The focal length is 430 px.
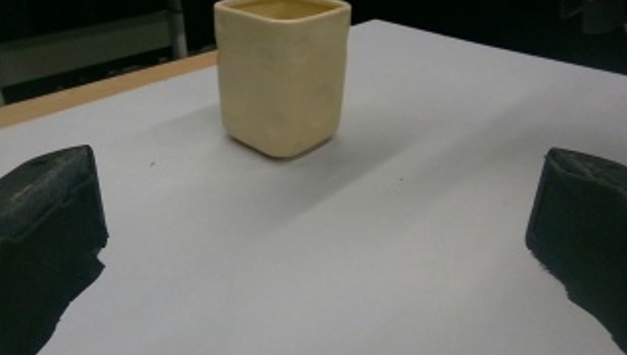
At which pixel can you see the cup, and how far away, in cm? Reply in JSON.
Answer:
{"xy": [282, 68], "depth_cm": 29.3}

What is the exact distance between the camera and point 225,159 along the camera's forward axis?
1.126 ft

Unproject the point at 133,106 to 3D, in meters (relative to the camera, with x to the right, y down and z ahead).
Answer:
(-0.180, -0.072, 0.420)

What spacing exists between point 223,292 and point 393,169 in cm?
17.4

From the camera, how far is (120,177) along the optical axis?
314 millimetres

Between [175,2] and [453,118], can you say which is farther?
[175,2]

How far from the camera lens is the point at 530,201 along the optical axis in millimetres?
319

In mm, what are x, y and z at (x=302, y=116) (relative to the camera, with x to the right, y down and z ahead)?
(-9, -46, 324)

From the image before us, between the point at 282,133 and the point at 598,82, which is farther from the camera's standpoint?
the point at 598,82

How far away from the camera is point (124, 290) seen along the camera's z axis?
226mm

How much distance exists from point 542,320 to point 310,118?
0.199 m

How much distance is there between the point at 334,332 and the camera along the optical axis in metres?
0.215

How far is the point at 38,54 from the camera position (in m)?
1.463

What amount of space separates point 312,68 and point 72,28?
1.778 m

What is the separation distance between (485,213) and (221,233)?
0.590 feet

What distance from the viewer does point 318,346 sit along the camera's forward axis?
0.208m

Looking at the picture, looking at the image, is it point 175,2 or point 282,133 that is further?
point 175,2

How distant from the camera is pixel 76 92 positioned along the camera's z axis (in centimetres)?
48.1
